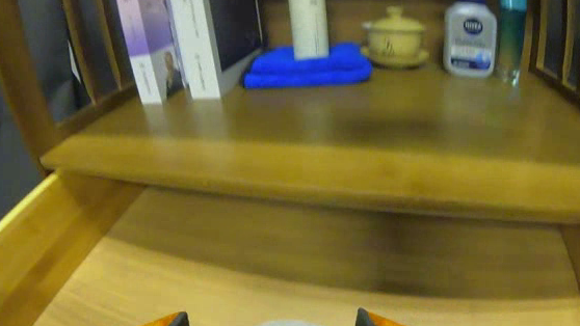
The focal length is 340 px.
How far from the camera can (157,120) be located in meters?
0.312

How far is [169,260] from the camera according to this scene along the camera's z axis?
0.933 ft

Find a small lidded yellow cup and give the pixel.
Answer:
(395, 38)

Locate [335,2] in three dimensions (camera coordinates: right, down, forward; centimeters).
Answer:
(6.6, -26.6, 43.8)

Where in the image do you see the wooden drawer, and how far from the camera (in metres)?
[41,265], 0.241 metres

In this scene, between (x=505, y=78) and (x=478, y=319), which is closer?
(x=478, y=319)

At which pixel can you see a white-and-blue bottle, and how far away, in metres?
(470, 31), 0.323 metres

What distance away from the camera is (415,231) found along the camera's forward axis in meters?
0.287

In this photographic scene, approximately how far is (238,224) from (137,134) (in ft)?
0.448

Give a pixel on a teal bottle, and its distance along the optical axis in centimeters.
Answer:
(511, 31), 31.2 centimeters

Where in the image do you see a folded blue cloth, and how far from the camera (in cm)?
(307, 68), 35.1 cm

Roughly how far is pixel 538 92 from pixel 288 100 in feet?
0.961

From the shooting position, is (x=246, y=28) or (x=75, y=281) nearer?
(x=75, y=281)

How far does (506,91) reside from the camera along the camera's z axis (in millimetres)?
313

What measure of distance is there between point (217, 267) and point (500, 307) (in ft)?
0.784

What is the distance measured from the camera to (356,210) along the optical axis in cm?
31.7

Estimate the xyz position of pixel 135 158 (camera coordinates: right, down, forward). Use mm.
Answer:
(-122, -6, 251)

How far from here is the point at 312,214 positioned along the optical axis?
12.56 inches

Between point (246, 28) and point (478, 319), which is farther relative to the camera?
point (246, 28)

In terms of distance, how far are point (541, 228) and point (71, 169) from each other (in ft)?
1.473

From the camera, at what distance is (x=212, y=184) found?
217mm

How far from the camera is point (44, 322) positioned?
218 millimetres
